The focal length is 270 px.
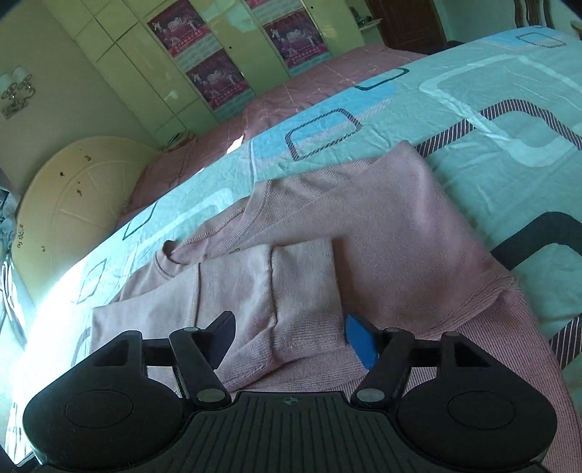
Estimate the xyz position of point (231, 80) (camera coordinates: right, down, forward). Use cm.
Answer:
(-50.4, -145.8, 194.2)

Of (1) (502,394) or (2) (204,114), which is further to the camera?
(2) (204,114)

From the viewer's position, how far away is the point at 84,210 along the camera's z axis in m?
1.185

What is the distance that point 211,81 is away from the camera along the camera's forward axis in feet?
6.303

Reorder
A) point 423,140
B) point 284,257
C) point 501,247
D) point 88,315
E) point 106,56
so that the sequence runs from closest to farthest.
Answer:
point 501,247 < point 284,257 < point 423,140 < point 88,315 < point 106,56

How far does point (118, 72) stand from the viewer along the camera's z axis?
1629 mm

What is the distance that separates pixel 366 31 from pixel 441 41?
3.549 ft

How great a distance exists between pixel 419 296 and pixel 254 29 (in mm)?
2375

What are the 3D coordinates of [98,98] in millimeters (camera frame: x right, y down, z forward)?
(-1575, -1255, 1537)

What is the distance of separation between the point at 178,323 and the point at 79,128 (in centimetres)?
195.3

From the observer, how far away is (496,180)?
0.184 metres

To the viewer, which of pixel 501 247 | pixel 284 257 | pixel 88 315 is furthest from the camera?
pixel 88 315

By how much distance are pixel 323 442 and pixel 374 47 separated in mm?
1846

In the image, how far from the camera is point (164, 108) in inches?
78.99

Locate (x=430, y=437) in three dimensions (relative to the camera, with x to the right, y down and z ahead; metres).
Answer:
(0.028, 0.038, 0.040)

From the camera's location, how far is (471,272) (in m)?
0.151

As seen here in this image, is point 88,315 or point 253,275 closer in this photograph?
point 253,275

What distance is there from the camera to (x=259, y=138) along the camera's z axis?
0.457m

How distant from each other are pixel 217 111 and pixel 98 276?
2103mm

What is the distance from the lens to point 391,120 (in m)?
0.302

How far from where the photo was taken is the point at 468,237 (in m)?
0.168
